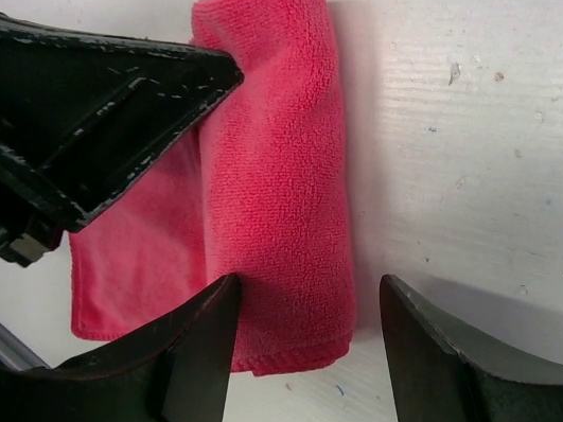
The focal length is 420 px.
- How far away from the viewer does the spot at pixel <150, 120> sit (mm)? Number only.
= 160
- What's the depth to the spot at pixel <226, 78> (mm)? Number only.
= 165
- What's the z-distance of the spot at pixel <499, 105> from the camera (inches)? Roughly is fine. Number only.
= 5
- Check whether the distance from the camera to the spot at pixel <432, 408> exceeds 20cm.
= no
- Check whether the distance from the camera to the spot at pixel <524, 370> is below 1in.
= no
